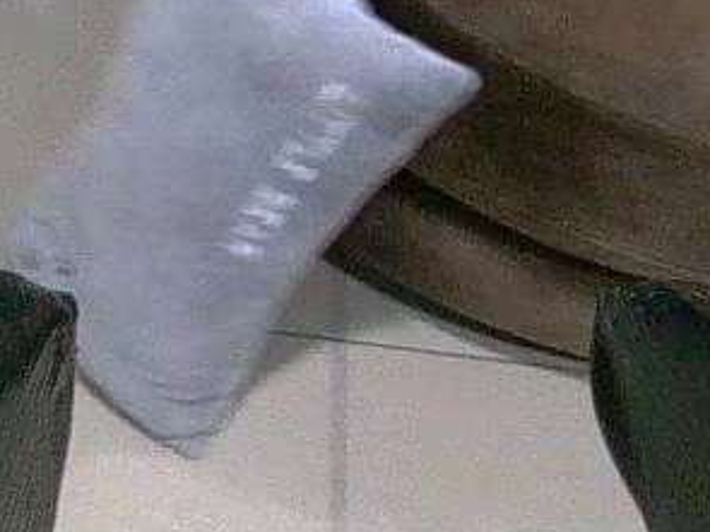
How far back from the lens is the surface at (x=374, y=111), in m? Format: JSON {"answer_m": 0.567}
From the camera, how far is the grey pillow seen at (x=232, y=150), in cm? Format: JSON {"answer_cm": 59.1}
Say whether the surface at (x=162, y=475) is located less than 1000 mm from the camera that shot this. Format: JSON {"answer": true}
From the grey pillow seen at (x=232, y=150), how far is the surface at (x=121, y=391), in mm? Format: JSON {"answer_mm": 229}
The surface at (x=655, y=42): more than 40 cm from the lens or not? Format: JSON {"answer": true}
